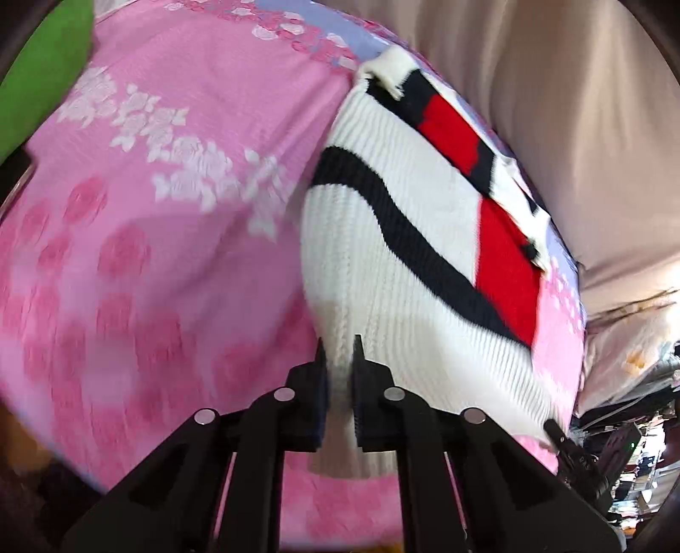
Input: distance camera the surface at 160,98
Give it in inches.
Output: Around 5.6 inches.
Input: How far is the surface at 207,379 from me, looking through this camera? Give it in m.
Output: The camera is 0.132 meters from the surface at 207,379.
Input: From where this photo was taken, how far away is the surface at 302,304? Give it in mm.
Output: It's roughly 173 millimeters from the lens.
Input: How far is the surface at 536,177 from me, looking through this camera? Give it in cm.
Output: Around 49.2 centimeters.
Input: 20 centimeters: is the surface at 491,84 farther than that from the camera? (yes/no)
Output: yes
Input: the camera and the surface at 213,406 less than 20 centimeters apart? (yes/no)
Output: yes
